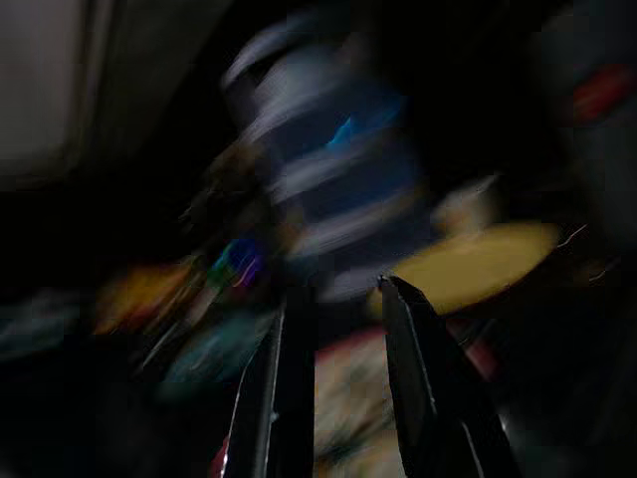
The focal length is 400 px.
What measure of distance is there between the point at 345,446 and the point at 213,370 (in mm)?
322

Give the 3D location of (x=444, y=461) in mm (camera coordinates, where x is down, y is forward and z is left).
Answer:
(36, 63, -20)

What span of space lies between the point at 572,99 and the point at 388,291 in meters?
0.410

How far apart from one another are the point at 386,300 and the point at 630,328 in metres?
0.318

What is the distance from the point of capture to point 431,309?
0.294 feet

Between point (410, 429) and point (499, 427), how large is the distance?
0.015 meters

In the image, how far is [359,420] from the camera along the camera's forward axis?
0.302 m

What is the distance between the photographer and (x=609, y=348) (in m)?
0.301

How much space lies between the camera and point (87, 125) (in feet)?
3.051

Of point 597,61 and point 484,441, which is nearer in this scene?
point 484,441

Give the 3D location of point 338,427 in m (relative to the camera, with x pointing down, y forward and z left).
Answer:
(0.148, 0.306, -0.014)

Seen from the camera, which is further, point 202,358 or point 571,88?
point 202,358

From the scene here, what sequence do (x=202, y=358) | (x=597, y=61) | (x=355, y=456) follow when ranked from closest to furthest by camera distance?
1. (x=355, y=456)
2. (x=597, y=61)
3. (x=202, y=358)

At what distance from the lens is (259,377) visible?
7.2 centimetres

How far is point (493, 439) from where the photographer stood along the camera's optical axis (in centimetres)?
6.3

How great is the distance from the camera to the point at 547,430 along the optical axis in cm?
24.2

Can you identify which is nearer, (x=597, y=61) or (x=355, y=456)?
(x=355, y=456)

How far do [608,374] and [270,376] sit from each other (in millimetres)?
303

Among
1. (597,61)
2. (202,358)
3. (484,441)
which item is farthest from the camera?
(202,358)

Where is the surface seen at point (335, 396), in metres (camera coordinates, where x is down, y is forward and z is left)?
(0.141, 0.345, -0.014)

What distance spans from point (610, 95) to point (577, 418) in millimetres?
291

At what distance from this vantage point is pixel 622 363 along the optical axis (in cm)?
28.4

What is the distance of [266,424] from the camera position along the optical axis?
0.208ft
